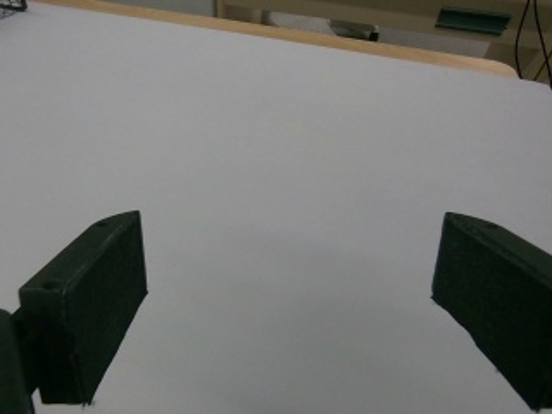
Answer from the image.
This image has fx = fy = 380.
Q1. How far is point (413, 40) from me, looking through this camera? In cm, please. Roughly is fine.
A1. Roughly 163 cm from the viewpoint.

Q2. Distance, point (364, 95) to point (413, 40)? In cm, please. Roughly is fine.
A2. The distance is about 150 cm.

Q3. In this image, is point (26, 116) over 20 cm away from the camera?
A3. yes

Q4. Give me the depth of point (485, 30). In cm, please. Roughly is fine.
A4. It's 138 cm away.

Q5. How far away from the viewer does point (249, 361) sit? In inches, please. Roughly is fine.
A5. 6 in from the camera.

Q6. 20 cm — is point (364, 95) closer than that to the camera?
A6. no

